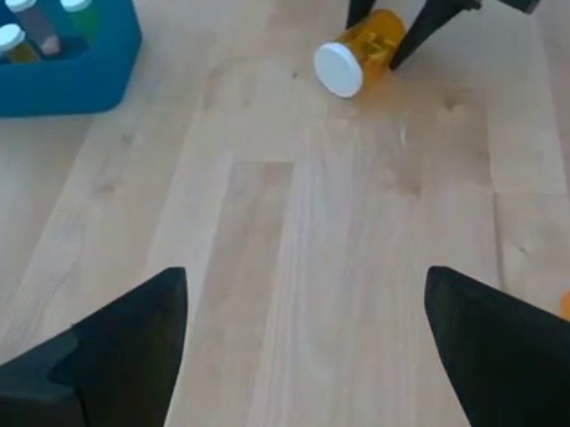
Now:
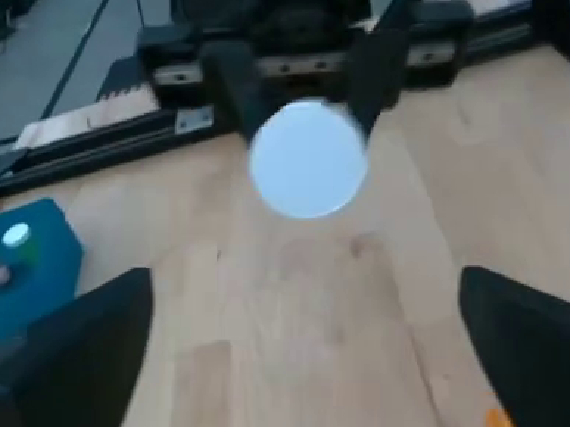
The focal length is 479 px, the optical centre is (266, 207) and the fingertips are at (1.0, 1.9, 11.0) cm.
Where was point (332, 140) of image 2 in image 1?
out of view
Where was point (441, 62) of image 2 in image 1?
out of view
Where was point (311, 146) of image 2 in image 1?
out of view
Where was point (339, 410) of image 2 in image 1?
[399, 253]
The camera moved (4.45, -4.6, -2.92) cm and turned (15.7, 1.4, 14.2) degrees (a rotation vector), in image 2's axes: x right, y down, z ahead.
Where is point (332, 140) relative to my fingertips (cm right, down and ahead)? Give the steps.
In image 1: out of view, so can't triangulate
Estimated depth ≈ 18.0 cm
Right of the camera = (x - centre x) * depth / focal length = (332 - 266) * 18.0 / 479 = 2.5 cm
Down from the camera = (y - centre y) * depth / focal length = (140 - 207) * 18.0 / 479 = -2.5 cm
Offset = (right, down, depth) - fingertips = (2.5, -2.5, 18.0) - (1.0, 1.9, 11.0) = (1.5, -4.4, 7.0) cm
Between the fingers? no
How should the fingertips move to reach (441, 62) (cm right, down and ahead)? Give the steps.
In image 1: out of view, so can't triangulate
Estimated depth ≈ 26.3 cm
Right of the camera = (x - centre x) * depth / focal length = (441 - 266) * 26.3 / 479 = 9.6 cm
Down from the camera = (y - centre y) * depth / focal length = (62 - 207) * 26.3 / 479 = -8.0 cm
Offset = (right, down, depth) - fingertips = (9.6, -8.0, 26.3) - (1.0, 1.9, 11.0) = (8.6, -9.9, 15.3) cm
Between the fingers? no
